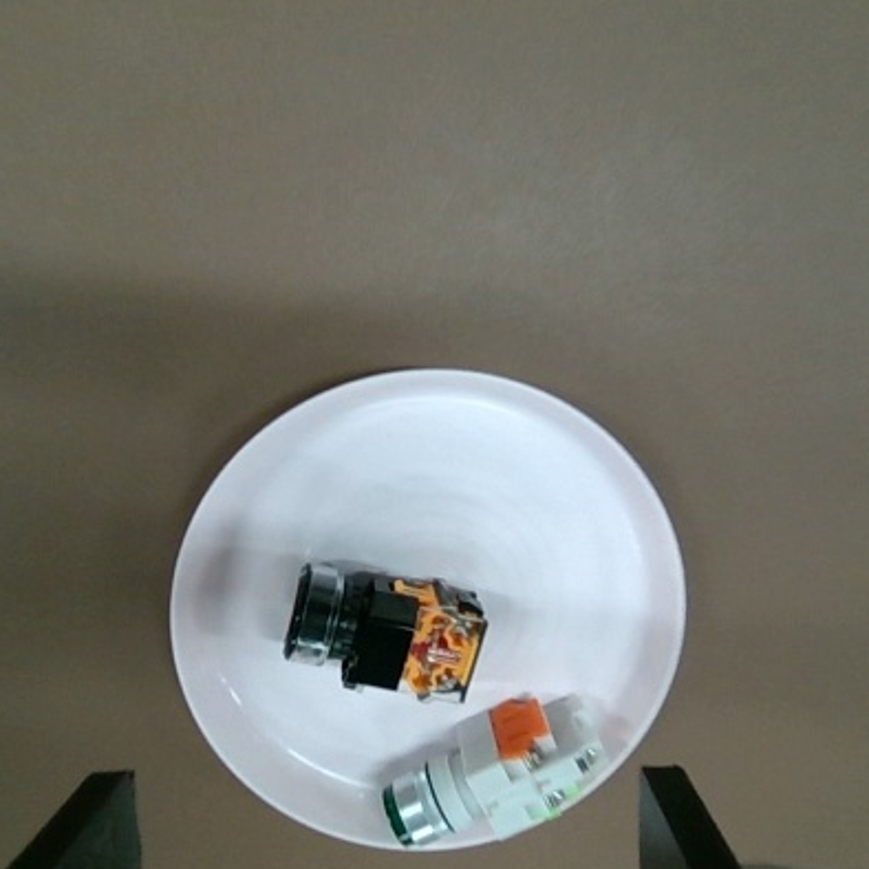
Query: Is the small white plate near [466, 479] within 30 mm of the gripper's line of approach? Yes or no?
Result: no
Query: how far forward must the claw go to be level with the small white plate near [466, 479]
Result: approximately 151 mm
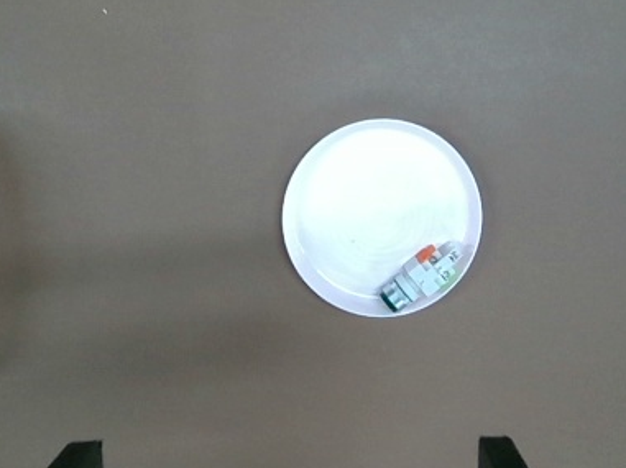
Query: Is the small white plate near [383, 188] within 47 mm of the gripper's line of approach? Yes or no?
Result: no
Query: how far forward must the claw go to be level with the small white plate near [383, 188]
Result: approximately 440 mm
